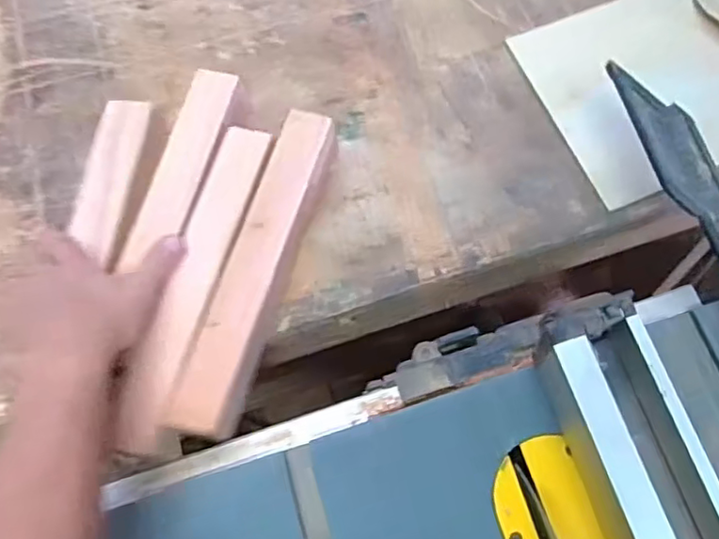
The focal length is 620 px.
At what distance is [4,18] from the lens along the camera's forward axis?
747 millimetres

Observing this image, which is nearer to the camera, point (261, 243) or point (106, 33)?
point (261, 243)

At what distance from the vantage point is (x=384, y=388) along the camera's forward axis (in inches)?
20.57

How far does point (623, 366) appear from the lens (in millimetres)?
481

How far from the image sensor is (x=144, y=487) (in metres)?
0.466

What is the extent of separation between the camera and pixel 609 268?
1.187m

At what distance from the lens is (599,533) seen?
43.7 cm

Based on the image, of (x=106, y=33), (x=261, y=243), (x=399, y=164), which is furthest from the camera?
(x=106, y=33)

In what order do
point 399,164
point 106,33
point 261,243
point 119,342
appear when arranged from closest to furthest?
point 119,342 < point 261,243 < point 399,164 < point 106,33

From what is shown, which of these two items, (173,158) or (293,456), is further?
(173,158)

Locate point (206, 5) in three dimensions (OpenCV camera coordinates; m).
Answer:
(-0.159, -0.287, 0.728)

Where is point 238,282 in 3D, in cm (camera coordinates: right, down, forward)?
(-9.6, 1.3, 53.6)

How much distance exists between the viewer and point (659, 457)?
0.454m

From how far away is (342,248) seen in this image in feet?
1.924

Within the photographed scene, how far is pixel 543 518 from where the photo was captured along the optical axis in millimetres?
448

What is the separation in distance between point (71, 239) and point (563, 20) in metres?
0.531

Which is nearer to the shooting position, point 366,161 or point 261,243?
point 261,243

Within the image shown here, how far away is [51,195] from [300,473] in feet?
1.202

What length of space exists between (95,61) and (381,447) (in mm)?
506

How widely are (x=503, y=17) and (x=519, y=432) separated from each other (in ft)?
1.489

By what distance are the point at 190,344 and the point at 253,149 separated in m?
0.190

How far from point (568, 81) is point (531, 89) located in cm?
4.3

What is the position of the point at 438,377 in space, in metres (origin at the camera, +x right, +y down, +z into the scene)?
(0.069, 0.092, 0.511)
